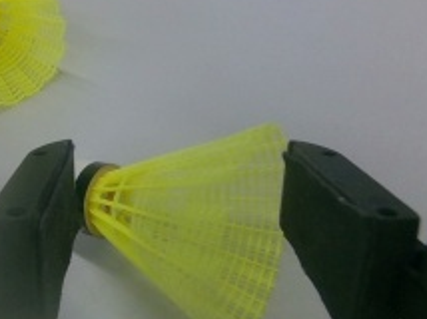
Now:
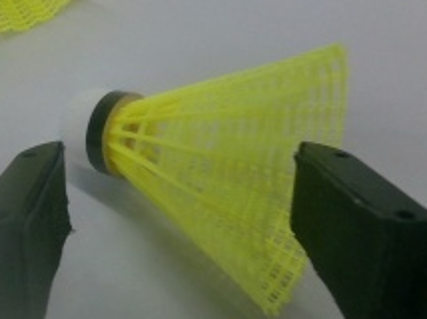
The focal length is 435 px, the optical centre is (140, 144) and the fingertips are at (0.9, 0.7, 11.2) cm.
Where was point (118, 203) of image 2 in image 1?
[100, 260]
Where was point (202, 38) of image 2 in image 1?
[173, 107]
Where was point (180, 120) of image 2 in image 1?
[149, 188]
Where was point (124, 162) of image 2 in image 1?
[103, 225]
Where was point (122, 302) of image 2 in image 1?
out of view
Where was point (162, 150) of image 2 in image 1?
[133, 215]
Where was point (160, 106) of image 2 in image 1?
[132, 176]
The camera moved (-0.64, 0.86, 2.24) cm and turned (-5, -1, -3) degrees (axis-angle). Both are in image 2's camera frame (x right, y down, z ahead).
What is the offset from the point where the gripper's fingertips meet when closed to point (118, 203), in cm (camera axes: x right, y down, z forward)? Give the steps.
In image 1: (100, 260)
Lens distortion: small
Without the rotation = (100, 260) rotated by (5, 1, 3) degrees = (103, 218)
Shift in x = 103 − 118 = -15 px
Pixels from centre = 103 − 140 = -37 px
Depth = (focal length × move right − pixels from centre × move ahead) / shift = (435 × (-0.64) − (-37) × 2.24) / (-15) = (-278.4 − (-82.88)) / (-15) = -195.52 / (-15) = 13.0 cm
Right of the camera = (x − centre x) × depth / focal length = (118 − 140) × 13.0 / 435 = -0.7 cm
Down from the camera = (y − centre y) × depth / focal length = (203 − 144) × 13.0 / 435 = 1.8 cm
From the fingertips = (right, down, depth) − fingertips = (-0.7, 1.8, 13.0) − (0.9, 0.7, 11.2) = (-1.6, 1.1, 1.8) cm
Would closing now pinch that exact spot? maybe
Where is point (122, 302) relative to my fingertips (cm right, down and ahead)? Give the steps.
In image 1: out of view, so can't triangulate
Depth ≈ 12.0 cm
Right of the camera = (x − centre x) × depth / focal length = (122 − 140) × 12.0 / 435 = -0.5 cm
Down from the camera = (y − centre y) × depth / focal length = (302 − 144) × 12.0 / 435 = 4.4 cm
From the fingertips = (right, down, depth) − fingertips = (-0.5, 4.4, 12.0) − (0.9, 0.7, 11.2) = (-1.4, 3.7, 0.8) cm
Would closing now pinch that exact spot? no
